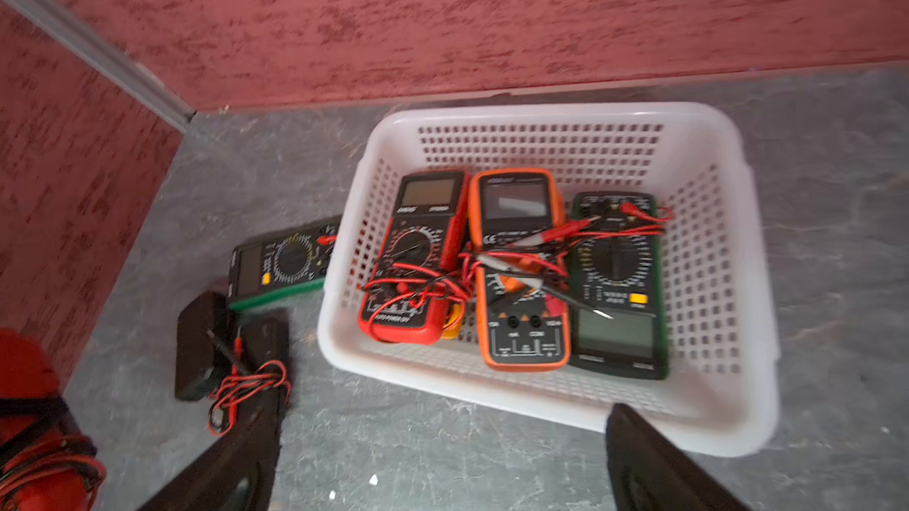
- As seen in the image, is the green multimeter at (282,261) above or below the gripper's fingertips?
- above
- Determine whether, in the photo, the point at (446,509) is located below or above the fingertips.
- below
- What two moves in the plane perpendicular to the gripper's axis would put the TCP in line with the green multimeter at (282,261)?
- left 8.2 in / down 5.8 in
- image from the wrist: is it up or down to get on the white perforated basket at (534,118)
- up
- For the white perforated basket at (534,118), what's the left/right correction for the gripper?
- right 3.9 in
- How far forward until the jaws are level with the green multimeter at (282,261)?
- 12.9 in
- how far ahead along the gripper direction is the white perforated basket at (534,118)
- 11.8 in
